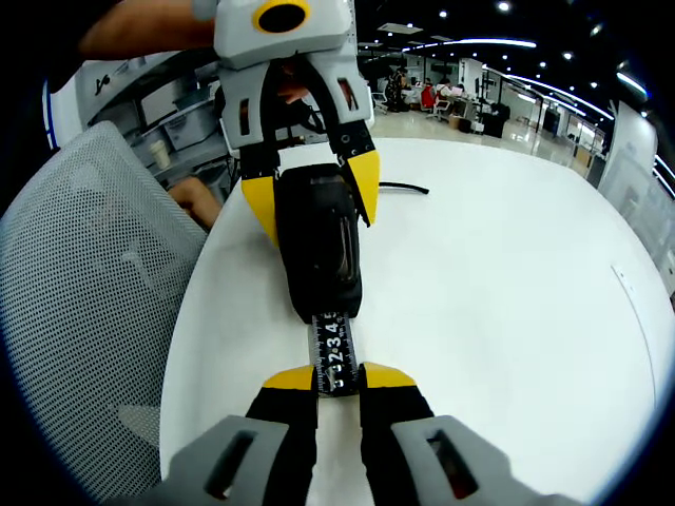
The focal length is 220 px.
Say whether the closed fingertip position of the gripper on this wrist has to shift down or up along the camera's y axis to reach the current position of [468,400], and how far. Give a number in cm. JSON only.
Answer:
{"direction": "down", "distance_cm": 2.4}

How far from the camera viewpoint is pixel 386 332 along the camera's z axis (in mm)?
140

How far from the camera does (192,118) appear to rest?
31.56 inches

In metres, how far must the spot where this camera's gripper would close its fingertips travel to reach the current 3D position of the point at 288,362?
0.038

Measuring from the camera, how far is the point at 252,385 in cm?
11.7

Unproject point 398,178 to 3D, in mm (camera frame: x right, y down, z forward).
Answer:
(78, -114, 290)

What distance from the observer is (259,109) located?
0.109 metres

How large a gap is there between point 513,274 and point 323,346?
179 millimetres

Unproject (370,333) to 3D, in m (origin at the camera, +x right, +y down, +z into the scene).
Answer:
(0.019, 0.048, 0.140)

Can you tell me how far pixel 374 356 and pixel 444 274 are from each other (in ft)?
0.296

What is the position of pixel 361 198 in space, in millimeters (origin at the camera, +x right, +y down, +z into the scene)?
(12, -40, 140)

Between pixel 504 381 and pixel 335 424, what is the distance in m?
0.113

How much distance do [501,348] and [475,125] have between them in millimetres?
5096

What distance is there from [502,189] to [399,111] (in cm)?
519.6

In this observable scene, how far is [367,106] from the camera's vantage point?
0.382 ft

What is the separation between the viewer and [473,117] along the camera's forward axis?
11.365 feet

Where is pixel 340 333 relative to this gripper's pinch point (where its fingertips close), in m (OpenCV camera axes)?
(-0.005, -0.018, 0.003)

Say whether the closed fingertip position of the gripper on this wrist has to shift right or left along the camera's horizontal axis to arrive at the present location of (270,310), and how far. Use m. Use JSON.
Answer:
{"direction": "left", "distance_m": 0.057}

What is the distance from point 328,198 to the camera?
0.369 ft

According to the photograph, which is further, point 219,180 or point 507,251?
point 219,180

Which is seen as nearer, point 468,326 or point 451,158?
point 468,326

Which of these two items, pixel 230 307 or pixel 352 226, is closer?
pixel 352 226

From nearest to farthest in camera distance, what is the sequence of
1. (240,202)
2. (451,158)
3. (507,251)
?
1. (507,251)
2. (240,202)
3. (451,158)

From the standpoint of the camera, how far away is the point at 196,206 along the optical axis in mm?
724

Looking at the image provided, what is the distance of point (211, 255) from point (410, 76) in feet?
20.248

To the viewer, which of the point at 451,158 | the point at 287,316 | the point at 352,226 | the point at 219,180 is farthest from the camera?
the point at 219,180

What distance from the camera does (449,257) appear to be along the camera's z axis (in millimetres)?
183
